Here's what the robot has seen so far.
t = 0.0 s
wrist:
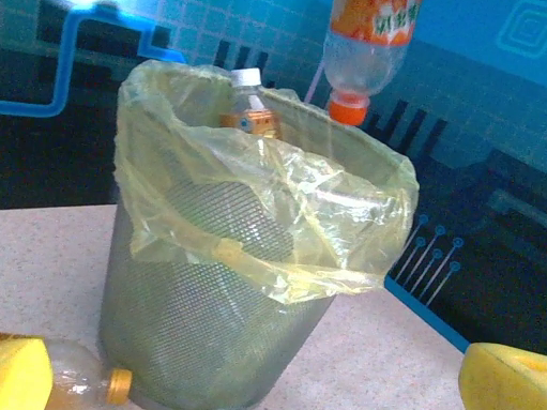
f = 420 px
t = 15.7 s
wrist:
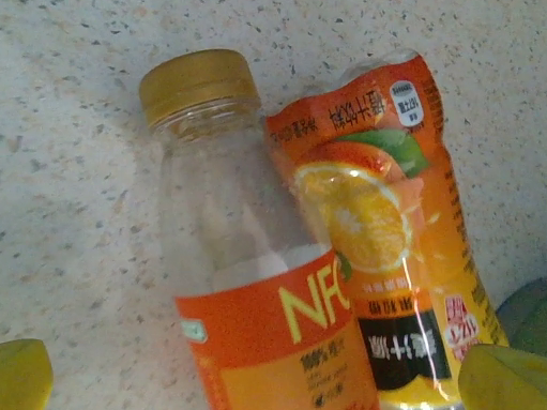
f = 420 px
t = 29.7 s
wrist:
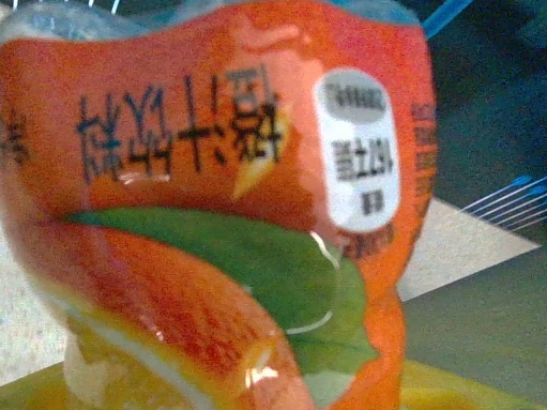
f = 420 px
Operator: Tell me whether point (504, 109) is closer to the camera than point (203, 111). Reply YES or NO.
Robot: NO.
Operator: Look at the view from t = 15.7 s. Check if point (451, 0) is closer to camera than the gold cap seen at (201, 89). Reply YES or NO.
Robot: NO.
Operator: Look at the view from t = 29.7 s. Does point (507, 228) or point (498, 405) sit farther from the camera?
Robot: Point (507, 228).
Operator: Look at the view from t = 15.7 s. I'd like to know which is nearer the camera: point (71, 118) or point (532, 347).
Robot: Point (71, 118).
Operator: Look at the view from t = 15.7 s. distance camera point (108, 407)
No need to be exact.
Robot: 148 mm.
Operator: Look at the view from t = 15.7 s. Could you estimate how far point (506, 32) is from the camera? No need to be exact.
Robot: 278 mm.
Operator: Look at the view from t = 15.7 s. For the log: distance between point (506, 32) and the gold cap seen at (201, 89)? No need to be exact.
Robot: 241 mm.
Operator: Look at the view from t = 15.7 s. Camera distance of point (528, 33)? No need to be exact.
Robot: 290 mm.
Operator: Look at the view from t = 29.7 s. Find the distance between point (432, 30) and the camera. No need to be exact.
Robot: 359 mm.
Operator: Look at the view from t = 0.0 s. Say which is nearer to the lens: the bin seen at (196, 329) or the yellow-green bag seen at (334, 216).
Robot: The yellow-green bag.
